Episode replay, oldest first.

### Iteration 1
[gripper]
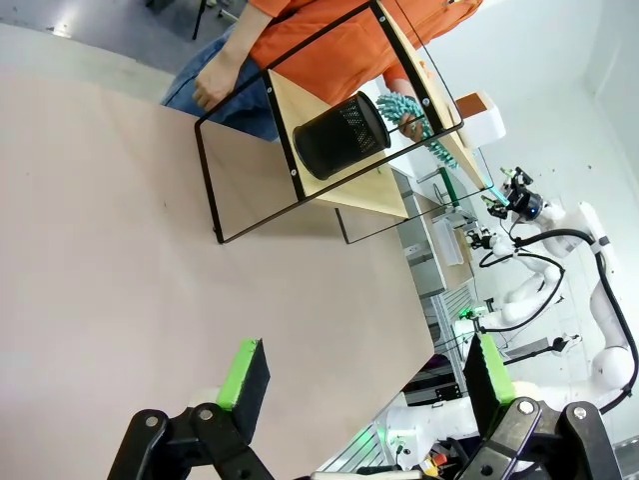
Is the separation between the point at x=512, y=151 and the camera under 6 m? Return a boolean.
true
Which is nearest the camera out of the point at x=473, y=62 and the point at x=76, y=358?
the point at x=76, y=358
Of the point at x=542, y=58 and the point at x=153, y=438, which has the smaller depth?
the point at x=153, y=438

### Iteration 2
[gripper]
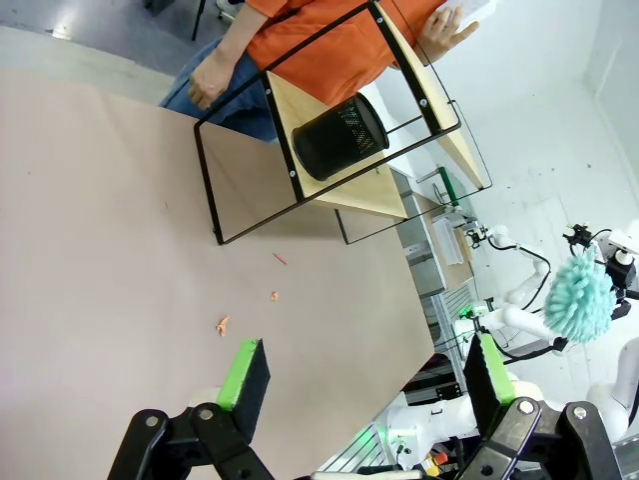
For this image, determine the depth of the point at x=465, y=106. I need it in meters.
about 2.75 m
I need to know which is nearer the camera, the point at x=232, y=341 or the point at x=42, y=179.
the point at x=42, y=179
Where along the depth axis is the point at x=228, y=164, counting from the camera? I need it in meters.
about 0.65 m
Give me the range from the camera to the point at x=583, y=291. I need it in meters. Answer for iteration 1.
about 2.36 m
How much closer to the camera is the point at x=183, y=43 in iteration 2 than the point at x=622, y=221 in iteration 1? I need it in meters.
0.75 m
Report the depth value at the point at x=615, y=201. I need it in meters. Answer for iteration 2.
about 2.37 m
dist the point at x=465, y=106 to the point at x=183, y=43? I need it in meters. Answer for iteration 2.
about 2.29 m
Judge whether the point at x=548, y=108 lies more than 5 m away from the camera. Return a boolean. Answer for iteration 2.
false
